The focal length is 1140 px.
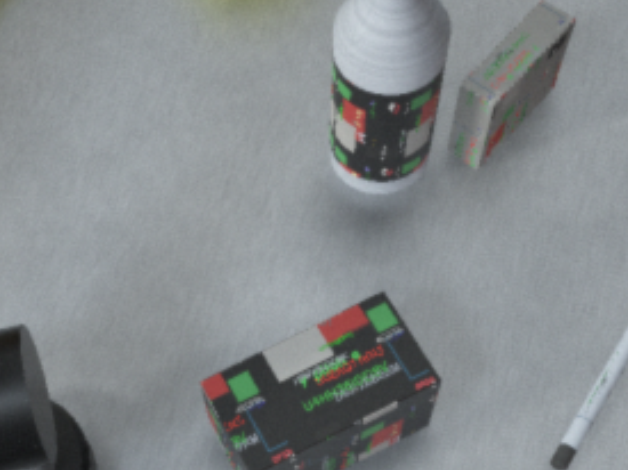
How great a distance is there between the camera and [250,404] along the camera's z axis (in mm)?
617

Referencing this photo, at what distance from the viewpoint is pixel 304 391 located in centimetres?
62.1

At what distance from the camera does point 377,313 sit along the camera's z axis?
64.4cm

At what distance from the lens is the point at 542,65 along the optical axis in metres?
0.747

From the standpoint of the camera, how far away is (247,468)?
0.600 meters

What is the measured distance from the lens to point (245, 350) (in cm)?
71.5

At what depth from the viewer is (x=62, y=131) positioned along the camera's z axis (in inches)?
31.27
